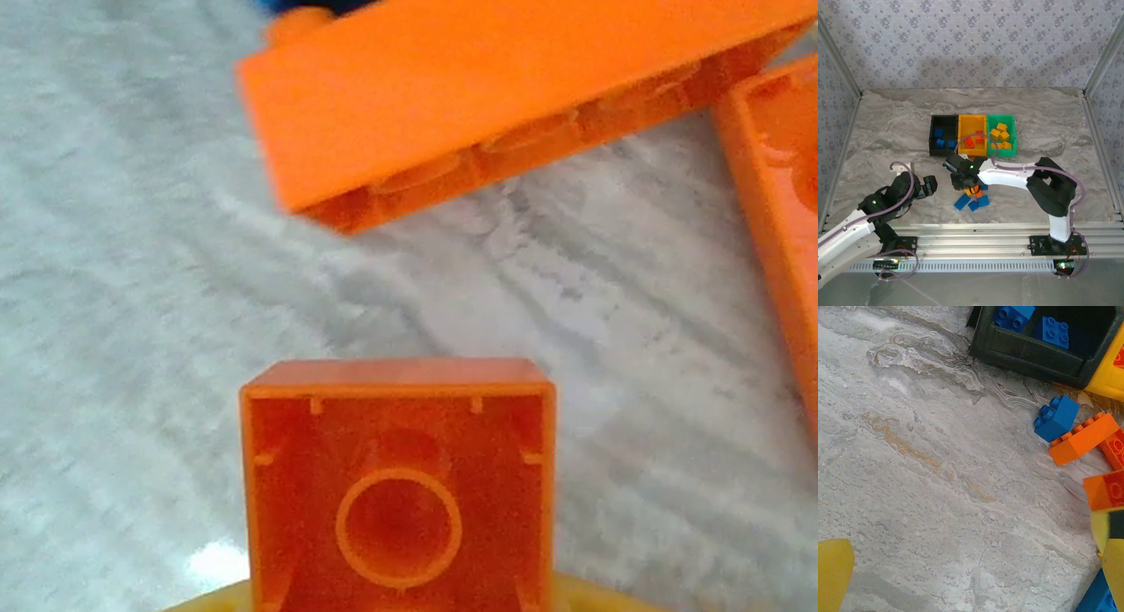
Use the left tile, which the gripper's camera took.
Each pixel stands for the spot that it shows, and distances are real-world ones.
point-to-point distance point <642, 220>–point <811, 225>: 23 mm.
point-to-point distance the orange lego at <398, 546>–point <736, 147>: 71 mm.
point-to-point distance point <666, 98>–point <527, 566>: 68 mm.
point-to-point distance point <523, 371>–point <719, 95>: 52 mm.
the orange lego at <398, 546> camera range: 76 mm.
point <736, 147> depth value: 99 mm.
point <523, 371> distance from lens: 77 mm.
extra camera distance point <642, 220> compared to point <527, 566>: 37 mm.
